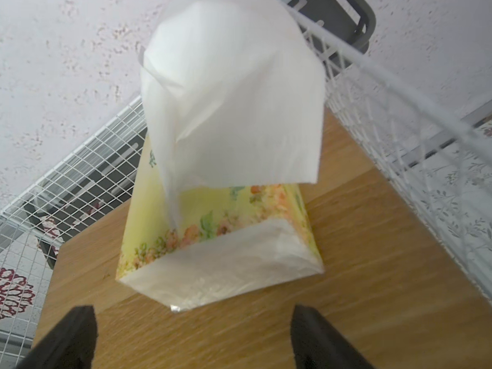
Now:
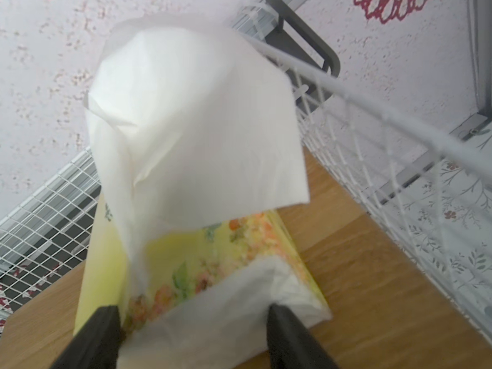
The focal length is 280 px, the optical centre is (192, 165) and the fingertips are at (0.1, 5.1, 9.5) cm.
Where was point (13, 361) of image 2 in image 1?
[69, 278]
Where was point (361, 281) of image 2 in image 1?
[364, 221]
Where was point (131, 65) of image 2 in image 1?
[185, 31]
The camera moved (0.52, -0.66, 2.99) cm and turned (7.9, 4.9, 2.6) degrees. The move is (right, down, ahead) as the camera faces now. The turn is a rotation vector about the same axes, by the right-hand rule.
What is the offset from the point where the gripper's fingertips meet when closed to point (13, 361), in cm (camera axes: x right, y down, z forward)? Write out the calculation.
In image 1: (69, 278)
Lens distortion: small, but non-square pixels can throw off triangulation
Estimated depth ≈ 22.2 cm
Right of the camera ≈ -14.2 cm
Down from the camera ≈ 14.6 cm
Offset = (right, down, depth) - fingertips = (-14.2, 14.6, 22.2) - (0.1, 5.1, 9.5) = (-14.3, 9.5, 12.7) cm
Between the fingers? no
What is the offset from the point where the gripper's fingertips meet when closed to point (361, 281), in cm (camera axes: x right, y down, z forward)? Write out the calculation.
In image 1: (364, 221)
Lens distortion: small, but non-square pixels can throw off triangulation
Estimated depth ≈ 10.9 cm
Right of the camera ≈ 6.6 cm
Down from the camera ≈ 4.2 cm
Offset = (right, down, depth) - fingertips = (6.6, 4.2, 10.9) - (0.1, 5.1, 9.5) = (6.5, -0.9, 1.4) cm
Between the fingers? no
